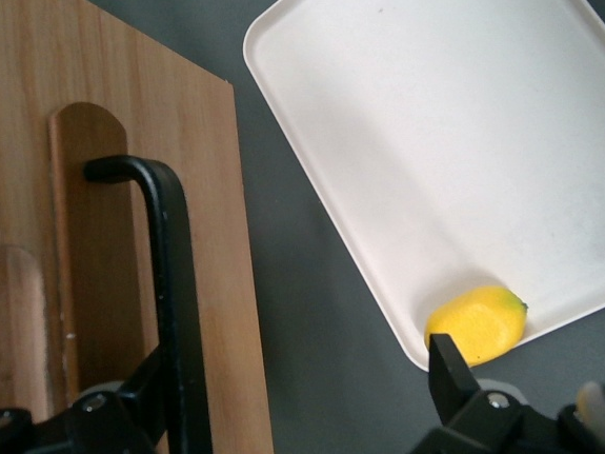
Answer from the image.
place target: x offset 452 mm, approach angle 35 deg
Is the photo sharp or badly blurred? Fairly sharp
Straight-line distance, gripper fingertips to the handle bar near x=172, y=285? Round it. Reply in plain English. Distance from the fingertips to the handle bar near x=172, y=285: 2 inches.
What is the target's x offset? 452 mm
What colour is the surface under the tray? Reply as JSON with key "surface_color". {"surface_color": "dark grey"}
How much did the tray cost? Can't tell from the photo
